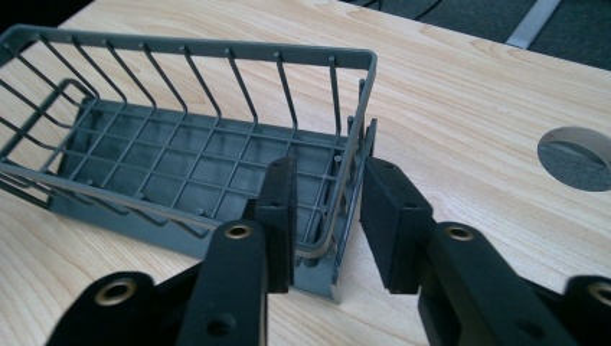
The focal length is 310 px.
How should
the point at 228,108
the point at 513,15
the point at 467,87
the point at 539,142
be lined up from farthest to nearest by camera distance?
the point at 513,15
the point at 228,108
the point at 467,87
the point at 539,142

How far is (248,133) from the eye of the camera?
0.223 m

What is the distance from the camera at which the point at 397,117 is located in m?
0.241

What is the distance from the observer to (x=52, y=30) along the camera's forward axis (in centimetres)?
19.9

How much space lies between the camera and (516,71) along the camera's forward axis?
0.245m

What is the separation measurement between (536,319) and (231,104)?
26.2cm

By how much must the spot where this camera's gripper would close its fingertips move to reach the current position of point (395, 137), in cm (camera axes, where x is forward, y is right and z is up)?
(11.9, 5.8, 3.2)

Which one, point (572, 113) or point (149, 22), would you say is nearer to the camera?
point (572, 113)

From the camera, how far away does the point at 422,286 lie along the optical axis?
0.074 m

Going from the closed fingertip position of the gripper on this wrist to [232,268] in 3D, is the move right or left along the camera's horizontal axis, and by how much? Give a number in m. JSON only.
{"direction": "left", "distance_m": 0.023}

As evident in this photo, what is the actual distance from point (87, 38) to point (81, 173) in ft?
0.333

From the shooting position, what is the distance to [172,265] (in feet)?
0.691

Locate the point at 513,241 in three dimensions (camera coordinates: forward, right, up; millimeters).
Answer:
(183, 123, -41)

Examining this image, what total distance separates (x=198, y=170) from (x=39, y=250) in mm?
142

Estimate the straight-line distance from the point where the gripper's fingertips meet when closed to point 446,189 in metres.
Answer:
0.126

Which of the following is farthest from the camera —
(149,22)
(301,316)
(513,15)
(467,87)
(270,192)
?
(513,15)

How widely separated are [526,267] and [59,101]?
421 millimetres

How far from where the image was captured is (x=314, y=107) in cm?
25.9

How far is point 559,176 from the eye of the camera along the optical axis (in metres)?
0.204

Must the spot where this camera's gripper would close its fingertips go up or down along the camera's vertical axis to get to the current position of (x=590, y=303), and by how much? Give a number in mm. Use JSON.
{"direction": "down", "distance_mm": 17}

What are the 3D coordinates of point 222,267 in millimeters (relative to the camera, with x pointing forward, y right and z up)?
(60, -16, -18)

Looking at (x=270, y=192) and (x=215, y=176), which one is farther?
(x=215, y=176)

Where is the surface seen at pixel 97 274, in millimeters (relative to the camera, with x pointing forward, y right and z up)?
(219, -146, -72)

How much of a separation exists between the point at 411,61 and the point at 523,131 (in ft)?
0.342

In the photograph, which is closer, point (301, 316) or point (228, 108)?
point (301, 316)

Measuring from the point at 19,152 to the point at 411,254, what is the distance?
1.195ft

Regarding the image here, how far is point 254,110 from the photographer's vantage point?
225 millimetres
